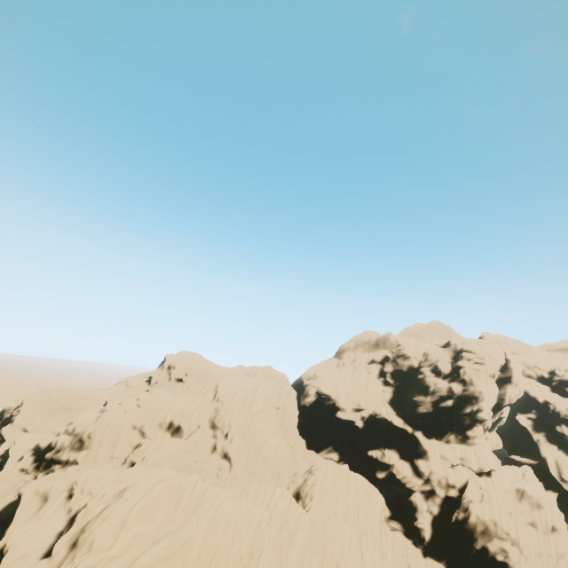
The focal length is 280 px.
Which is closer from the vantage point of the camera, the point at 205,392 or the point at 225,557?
the point at 225,557

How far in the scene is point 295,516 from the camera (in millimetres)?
32375

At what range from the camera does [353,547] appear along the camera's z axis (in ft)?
108

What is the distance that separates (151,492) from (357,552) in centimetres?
2460

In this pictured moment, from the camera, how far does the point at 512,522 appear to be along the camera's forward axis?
39656mm

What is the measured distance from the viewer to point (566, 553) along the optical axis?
40.3 m

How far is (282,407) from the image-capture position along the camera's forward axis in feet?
188

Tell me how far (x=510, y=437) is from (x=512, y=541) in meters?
28.7

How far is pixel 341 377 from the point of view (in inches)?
2427

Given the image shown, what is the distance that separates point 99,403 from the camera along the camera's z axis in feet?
197

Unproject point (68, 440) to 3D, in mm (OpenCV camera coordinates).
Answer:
(-30668, 22321, 40469)

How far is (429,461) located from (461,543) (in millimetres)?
9861

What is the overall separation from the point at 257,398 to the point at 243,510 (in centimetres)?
2263

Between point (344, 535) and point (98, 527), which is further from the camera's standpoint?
point (344, 535)

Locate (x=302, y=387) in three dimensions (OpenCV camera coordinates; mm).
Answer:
(4148, 23573, 64750)

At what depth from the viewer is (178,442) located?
41625mm

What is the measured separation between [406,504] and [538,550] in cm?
1764

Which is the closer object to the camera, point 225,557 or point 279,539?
point 225,557

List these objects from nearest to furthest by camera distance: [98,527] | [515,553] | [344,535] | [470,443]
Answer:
1. [98,527]
2. [344,535]
3. [515,553]
4. [470,443]

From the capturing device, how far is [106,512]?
941 inches

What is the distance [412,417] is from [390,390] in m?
7.76

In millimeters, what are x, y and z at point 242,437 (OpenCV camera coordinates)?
(-6276, 23281, 43188)

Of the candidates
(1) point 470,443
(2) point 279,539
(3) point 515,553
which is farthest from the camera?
(1) point 470,443
